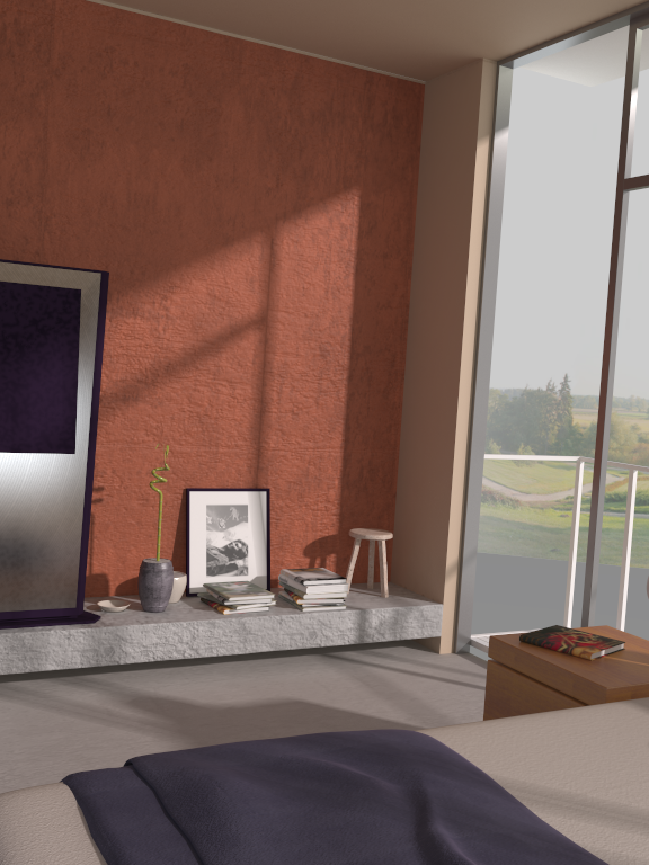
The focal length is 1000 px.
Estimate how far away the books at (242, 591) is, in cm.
499.6
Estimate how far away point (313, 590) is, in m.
5.166
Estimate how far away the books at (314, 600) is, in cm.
516.2
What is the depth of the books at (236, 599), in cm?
499.4
